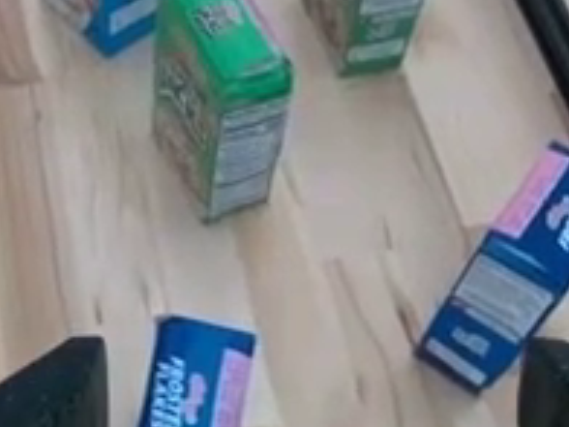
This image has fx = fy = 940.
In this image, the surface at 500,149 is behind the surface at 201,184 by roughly 76 mm.
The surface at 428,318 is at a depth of 520 mm.
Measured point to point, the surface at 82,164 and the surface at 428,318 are 215 mm apart.
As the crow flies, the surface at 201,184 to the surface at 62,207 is 84 mm.
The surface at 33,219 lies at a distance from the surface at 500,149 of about 283 mm.
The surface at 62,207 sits 528 mm from the camera.
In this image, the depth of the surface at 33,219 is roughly 521 mm.
